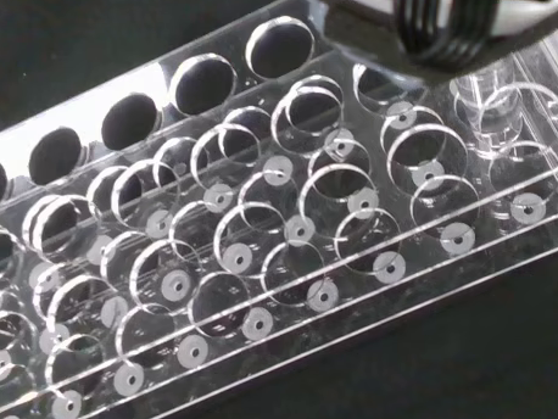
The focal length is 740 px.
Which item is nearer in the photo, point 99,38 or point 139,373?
point 139,373

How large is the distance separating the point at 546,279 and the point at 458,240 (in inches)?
1.15

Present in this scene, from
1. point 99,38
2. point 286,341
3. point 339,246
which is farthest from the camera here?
point 99,38

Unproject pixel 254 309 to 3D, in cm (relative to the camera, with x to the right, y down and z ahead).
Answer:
(-0.8, 3.3, 24.8)

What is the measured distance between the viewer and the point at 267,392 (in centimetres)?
24.6

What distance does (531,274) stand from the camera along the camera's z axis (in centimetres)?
23.1

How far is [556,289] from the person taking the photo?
8.94 inches

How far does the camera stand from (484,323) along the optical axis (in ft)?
0.76

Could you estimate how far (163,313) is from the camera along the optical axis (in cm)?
22.6

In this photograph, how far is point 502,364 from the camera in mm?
226

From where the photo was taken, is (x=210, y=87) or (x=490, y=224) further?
(x=210, y=87)

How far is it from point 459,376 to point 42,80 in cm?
21.2

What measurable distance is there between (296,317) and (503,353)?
0.215 feet

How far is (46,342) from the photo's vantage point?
0.782 feet

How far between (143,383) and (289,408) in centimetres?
4.9

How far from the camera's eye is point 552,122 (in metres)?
0.20

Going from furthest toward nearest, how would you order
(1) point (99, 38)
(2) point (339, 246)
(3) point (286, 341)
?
1. (1) point (99, 38)
2. (3) point (286, 341)
3. (2) point (339, 246)

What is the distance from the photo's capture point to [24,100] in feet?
1.06

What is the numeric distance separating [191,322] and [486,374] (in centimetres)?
9.0

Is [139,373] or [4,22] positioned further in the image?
[4,22]

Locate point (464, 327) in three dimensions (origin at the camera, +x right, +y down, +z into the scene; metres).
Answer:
(0.058, 0.037, 0.233)

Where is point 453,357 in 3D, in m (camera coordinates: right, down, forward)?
(0.054, 0.046, 0.231)

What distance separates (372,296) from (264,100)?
0.239 ft
